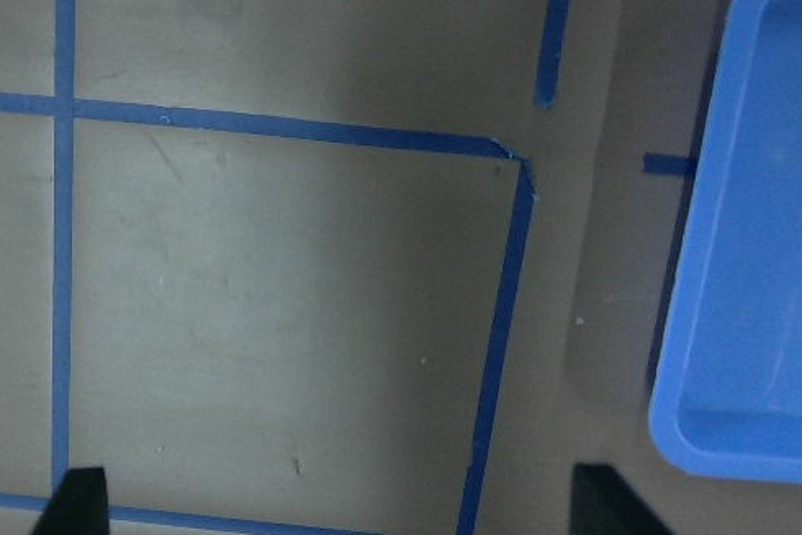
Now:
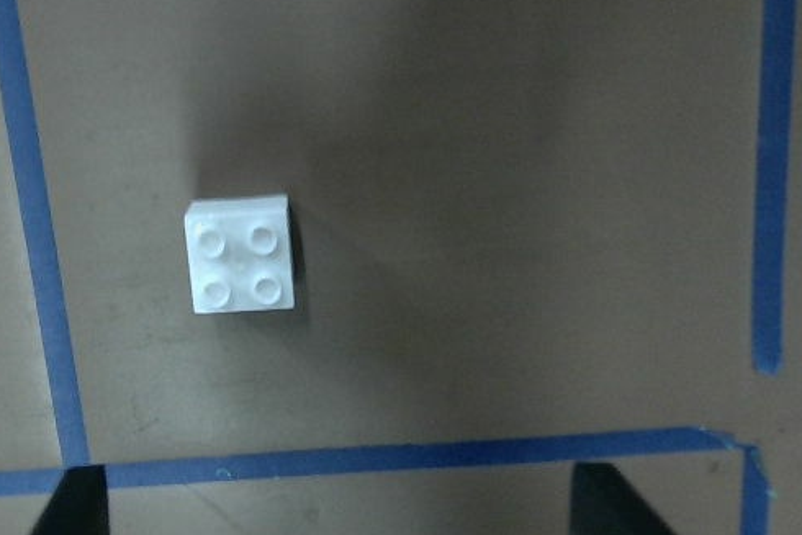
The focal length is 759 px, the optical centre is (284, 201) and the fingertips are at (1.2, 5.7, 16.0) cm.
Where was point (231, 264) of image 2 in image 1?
out of view
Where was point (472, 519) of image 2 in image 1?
[332, 182]
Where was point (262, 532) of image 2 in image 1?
[185, 168]
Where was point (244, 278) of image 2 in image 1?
out of view
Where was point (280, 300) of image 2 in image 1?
out of view
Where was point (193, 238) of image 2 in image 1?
out of view
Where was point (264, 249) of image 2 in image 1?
out of view
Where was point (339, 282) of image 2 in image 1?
out of view
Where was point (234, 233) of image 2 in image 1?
out of view
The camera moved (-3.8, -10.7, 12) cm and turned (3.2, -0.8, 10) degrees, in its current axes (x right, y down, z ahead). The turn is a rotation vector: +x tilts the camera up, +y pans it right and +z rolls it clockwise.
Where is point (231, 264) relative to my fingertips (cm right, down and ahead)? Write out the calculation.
Match in image 1: out of view, so can't triangulate
Depth ~ 23.5 cm
Right of the camera = (x - centre x) * depth / focal length = (231 - 284) * 23.5 / 759 = -1.6 cm
Down from the camera = (y - centre y) * depth / focal length = (264 - 201) * 23.5 / 759 = 2.0 cm
Offset = (right, down, depth) - fingertips = (-1.6, 2.0, 23.5) - (1.2, 5.7, 16.0) = (-2.8, -3.7, 7.5) cm
If I closed now, would that point be between the fingertips? no
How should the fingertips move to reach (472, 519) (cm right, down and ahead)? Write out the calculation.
Match in image 1: (332, 182)
Lens distortion: small
With the camera's turn undone = (332, 182) rotated by (-3.2, 0.8, -10) degrees = (342, 215)
Disparity in y = 215 - 519 = -304 px
Pixels from centre = 215 - 201 = 14 px
Depth = (focal length * move down - pixels from centre * move ahead) / disparity = (759 * (-10.7) - 14 * 12) / (-304) = (-8121.3 - 168) / (-304) = -8289.3 / (-304) = 27.3 cm
Right of the camera = (x - centre x) * depth / focal length = (472 - 284) * 27.3 / 759 = 6.8 cm
Down from the camera = (y - centre y) * depth / focal length = (519 - 201) * 27.3 / 759 = 11.4 cm
Offset = (right, down, depth) - fingertips = (6.8, 11.4, 27.3) - (1.2, 5.7, 16.0) = (5.6, 5.7, 11.3) cm
If I closed now, would that point be between the fingertips? no
